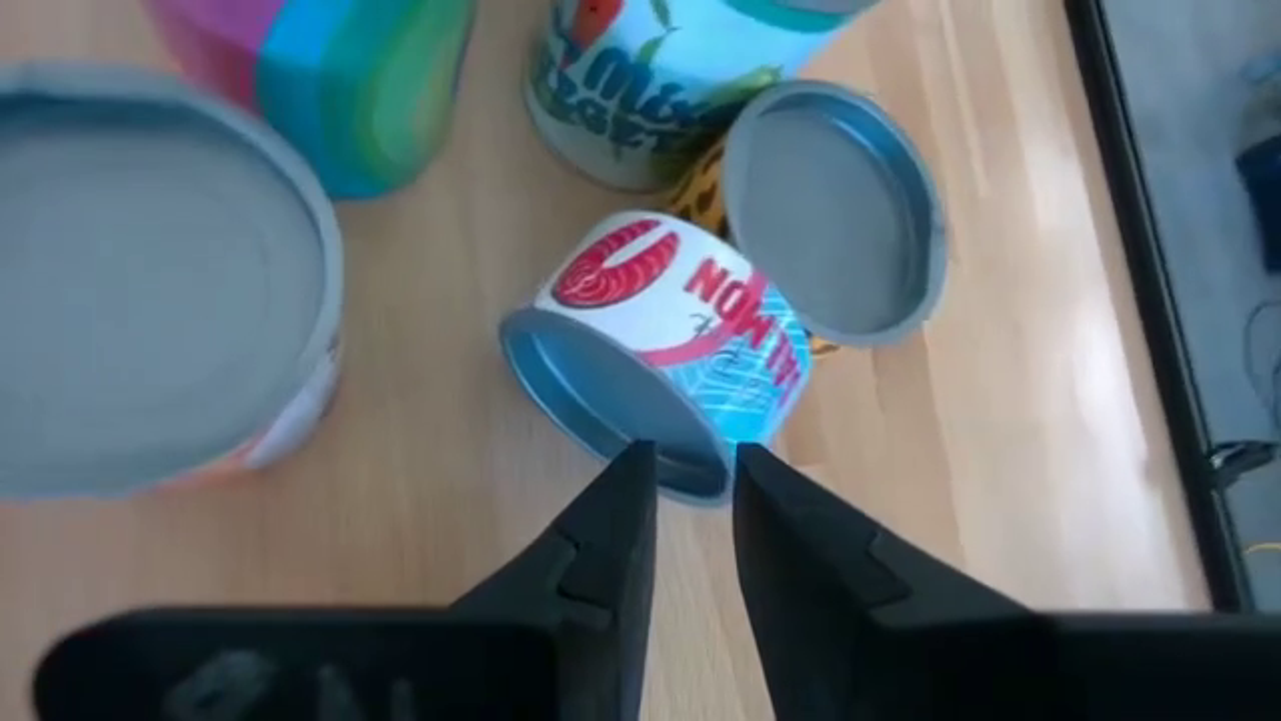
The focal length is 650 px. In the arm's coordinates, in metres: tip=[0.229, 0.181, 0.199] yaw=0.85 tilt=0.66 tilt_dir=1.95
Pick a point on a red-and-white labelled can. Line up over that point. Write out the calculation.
Red-and-white labelled can: at (661, 371)
Going straight down, the gripper lands at: (509, 494)
Error right in the image ≈ -0.006 m (measured in the arm's xy plane; from this camera angle, the point appears right of the landing spot)
Error up in the image ≈ 0.017 m
Image right, in the arm's axes = (cos(yaw), sin(yaw)) = (cos(0.85), sin(0.85)) = (0.660, 0.751)
Image up, in the arm's axes = (-sin(yaw), cos(yaw)) = (-0.751, 0.660)
Move = error right * image right + error up * image up = -0.006 * (0.660, 0.751) + 0.017 * (-0.751, 0.660) = (-0.017, 0.007) m
Target = tip + move = (0.229, 0.181) + (-0.017, 0.007) = (0.212, 0.188) m
Length of the move = sqrt((-0.017)^2 + 0.007^2) = 0.018 m
Already lined up (within 0.02 m)? 0.018 < 0.02, so yes
